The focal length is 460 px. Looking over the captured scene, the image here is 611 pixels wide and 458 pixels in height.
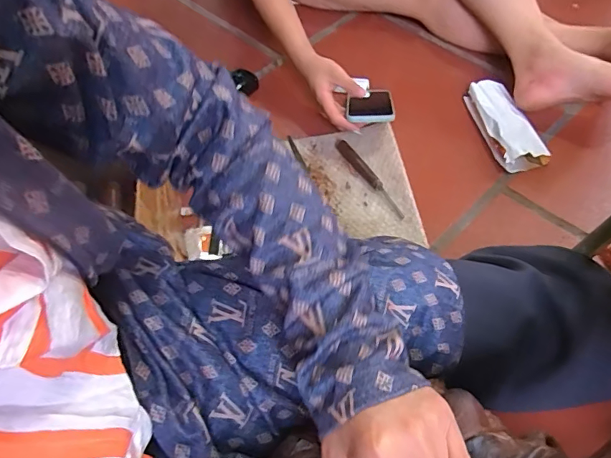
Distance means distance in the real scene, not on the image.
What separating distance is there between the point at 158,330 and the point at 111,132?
14.8cm

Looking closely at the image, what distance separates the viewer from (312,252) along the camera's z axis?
315mm

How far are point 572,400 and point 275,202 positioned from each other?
0.405m

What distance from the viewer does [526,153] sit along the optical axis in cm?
70.4

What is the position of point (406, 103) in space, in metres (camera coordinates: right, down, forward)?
(0.202, -0.239, 0.892)

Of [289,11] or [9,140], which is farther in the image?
[289,11]

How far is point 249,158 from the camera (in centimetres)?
33.5

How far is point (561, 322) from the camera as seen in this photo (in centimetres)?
43.2

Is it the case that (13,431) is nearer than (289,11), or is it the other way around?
(13,431)

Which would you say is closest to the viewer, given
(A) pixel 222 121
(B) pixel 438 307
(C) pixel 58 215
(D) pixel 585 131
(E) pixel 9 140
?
(E) pixel 9 140

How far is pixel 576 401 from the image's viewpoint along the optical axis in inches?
18.15

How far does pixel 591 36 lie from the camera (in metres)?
0.777

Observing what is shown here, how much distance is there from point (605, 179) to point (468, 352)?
478 mm

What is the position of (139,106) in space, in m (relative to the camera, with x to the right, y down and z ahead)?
(-0.091, -0.068, 0.290)

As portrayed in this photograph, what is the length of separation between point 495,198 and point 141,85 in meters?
0.572

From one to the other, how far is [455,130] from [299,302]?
24.51 inches

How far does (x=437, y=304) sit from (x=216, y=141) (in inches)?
8.81

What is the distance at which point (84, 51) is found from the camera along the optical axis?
25.9 centimetres

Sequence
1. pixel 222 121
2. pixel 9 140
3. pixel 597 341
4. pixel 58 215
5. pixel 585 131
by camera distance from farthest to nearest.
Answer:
pixel 585 131 → pixel 597 341 → pixel 222 121 → pixel 58 215 → pixel 9 140

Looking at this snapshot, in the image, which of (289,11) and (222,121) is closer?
(222,121)

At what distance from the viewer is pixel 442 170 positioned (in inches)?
30.73

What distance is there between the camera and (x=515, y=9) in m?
0.783

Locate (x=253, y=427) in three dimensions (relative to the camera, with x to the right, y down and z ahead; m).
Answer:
(-0.040, 0.161, 0.367)
